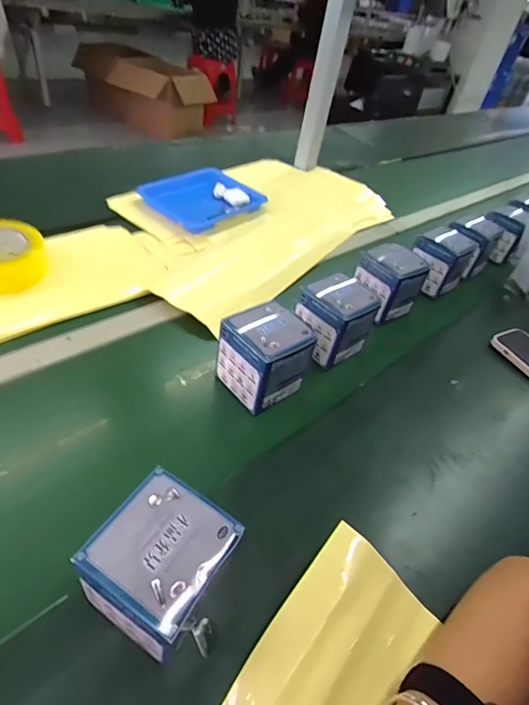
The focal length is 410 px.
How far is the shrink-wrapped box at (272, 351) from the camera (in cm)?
47.7
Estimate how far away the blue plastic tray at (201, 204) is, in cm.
82.6
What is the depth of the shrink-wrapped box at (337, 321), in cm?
55.2
